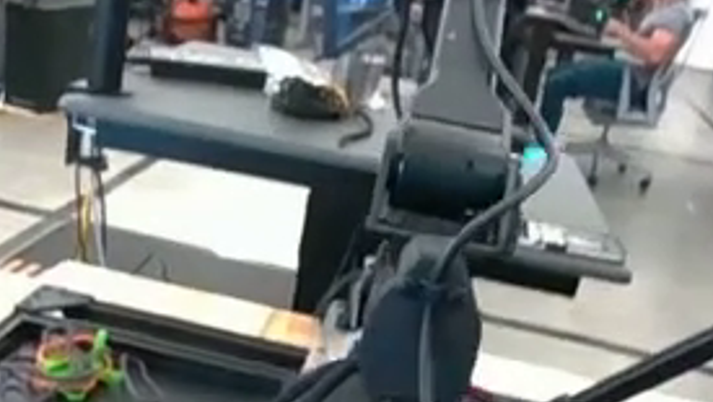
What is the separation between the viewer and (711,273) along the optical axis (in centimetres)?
374.2

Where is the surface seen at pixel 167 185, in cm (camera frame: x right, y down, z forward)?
(-80.7, -6.1, 357.2)

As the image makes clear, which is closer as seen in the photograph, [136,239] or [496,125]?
[496,125]

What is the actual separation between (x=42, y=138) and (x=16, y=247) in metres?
1.247

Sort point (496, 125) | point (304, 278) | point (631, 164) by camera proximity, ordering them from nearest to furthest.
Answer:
point (496, 125) < point (304, 278) < point (631, 164)

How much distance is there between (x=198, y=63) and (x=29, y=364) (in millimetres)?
685

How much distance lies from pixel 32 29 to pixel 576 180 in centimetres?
341.2

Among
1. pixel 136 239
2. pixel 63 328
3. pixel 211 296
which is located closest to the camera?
pixel 63 328

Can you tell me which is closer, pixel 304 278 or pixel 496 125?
pixel 496 125

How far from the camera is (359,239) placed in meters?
1.124

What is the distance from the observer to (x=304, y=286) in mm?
1170

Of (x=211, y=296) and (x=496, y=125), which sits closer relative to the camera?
(x=496, y=125)

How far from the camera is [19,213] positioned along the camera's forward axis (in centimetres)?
315.4

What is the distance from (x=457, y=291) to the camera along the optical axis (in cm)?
40.7

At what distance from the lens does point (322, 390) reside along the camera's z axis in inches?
18.26

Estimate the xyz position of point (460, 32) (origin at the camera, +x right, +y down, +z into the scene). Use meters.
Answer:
(0.063, -0.102, 0.535)

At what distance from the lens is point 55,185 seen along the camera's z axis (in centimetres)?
346.7

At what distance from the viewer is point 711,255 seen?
3.973 m

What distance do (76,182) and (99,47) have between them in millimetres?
225

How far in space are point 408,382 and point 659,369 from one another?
1.297 feet

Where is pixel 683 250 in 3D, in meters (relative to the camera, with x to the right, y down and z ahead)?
(1.522, 0.237, 3.979)

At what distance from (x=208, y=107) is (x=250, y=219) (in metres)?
2.196

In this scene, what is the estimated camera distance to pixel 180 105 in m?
1.174
